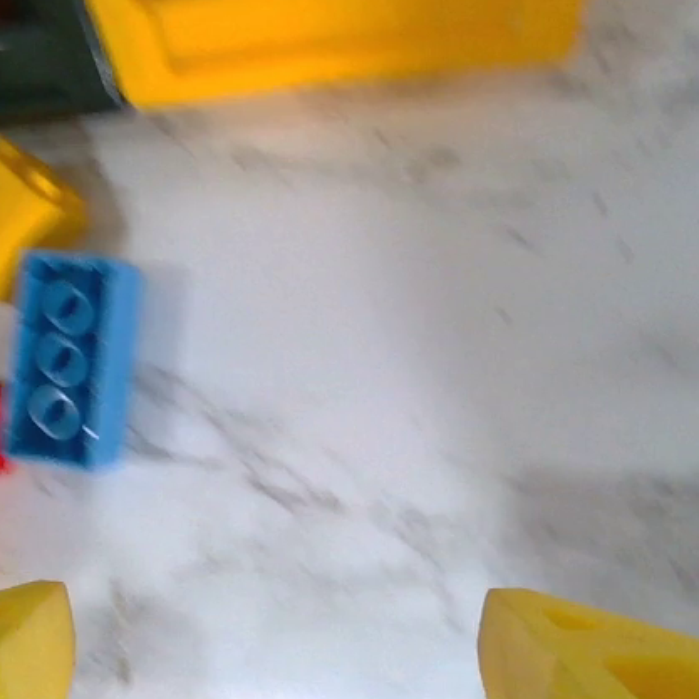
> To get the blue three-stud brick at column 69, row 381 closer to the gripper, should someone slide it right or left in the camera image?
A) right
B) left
A
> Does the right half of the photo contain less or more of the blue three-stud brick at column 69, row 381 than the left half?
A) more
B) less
B
